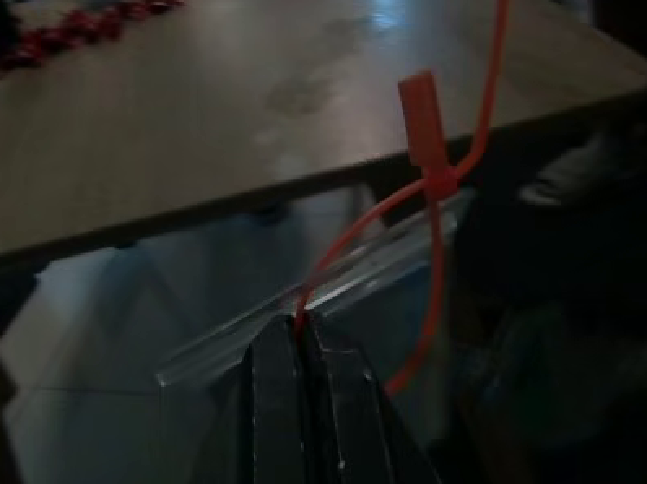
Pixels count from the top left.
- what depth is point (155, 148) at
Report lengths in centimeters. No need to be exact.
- Roughly 43 centimeters
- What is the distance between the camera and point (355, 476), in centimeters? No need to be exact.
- Roughly 7 centimeters
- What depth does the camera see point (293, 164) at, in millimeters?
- Roughly 380 millimeters
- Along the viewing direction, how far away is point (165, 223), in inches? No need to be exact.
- Roughly 14 inches
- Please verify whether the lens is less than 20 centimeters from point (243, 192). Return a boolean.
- False
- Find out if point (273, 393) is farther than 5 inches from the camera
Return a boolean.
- False
